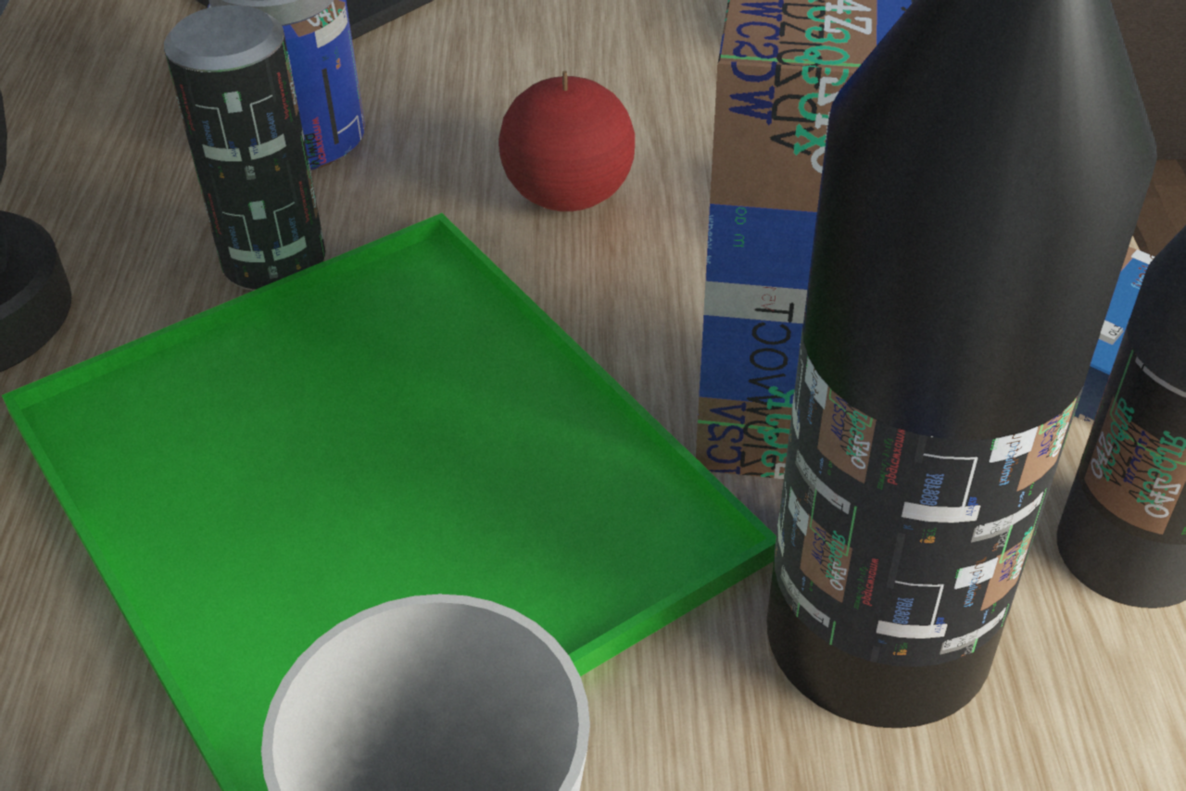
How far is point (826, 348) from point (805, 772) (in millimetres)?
173

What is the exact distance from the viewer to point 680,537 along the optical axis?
575 mm

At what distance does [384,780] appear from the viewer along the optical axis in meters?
0.453

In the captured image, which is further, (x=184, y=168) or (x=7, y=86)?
(x=7, y=86)

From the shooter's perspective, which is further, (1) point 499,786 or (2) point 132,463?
(2) point 132,463

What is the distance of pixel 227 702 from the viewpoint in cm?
52.1

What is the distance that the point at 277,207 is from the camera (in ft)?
2.160

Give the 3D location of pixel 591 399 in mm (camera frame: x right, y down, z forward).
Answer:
(-1, 2, 633)

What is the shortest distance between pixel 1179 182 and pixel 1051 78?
63.78 inches

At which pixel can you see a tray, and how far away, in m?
[371, 477], 0.601 m

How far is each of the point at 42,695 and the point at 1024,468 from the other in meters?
0.370

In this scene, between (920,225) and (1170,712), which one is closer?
(920,225)

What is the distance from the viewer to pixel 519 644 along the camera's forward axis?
415 mm

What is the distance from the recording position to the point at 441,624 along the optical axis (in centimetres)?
42.1

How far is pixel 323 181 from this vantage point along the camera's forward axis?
2.501 ft

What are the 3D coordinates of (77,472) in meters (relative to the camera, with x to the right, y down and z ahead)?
(-0.226, 0.034, 0.605)

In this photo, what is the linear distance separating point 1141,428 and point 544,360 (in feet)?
0.889

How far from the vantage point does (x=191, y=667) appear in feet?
1.746
